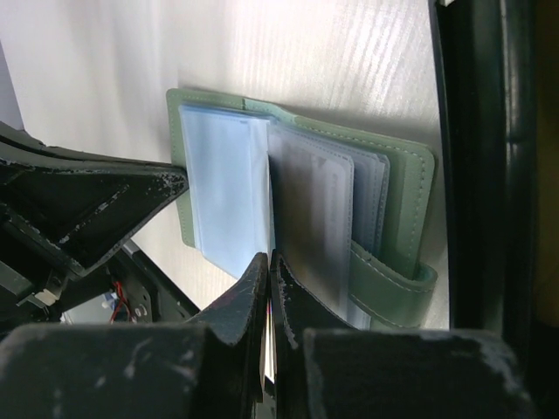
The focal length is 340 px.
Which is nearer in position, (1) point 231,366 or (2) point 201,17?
(1) point 231,366

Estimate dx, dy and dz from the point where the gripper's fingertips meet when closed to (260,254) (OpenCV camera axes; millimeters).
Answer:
(-4, -3, -11)

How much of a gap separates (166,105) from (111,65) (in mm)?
75

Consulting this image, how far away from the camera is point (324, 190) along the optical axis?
131 mm

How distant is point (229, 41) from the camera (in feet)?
0.533

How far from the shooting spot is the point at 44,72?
0.362 meters

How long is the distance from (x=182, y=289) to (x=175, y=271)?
1.7 cm

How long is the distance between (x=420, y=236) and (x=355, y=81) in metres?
0.061

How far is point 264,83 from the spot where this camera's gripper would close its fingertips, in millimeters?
80

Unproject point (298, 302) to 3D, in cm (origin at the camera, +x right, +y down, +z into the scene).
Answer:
(0.5, 2.4, 9.0)

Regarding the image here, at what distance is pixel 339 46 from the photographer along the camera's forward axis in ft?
0.412

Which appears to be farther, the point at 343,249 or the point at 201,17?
the point at 201,17

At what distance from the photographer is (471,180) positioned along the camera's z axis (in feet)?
0.259

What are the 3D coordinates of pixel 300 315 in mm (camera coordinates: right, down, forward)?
(5, 24, 81)

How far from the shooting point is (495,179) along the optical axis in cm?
7.3

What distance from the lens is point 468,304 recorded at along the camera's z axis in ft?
0.290

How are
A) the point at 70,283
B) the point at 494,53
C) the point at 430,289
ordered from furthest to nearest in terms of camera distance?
the point at 70,283 → the point at 430,289 → the point at 494,53

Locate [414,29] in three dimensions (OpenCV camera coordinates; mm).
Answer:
(42, -58, 106)

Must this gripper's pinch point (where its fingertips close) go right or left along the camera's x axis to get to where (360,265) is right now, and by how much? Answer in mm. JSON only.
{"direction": "right", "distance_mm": 33}

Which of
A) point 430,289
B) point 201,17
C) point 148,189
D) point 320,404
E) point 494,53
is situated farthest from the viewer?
point 148,189

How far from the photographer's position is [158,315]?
35.0cm

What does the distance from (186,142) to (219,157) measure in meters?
0.030

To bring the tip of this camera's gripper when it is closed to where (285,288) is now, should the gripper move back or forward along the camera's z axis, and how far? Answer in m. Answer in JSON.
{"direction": "back", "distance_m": 0.049}

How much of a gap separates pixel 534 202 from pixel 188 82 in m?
0.178

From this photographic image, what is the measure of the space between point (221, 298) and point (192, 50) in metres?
0.146

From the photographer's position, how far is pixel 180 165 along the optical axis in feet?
0.699

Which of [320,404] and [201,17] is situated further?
[201,17]
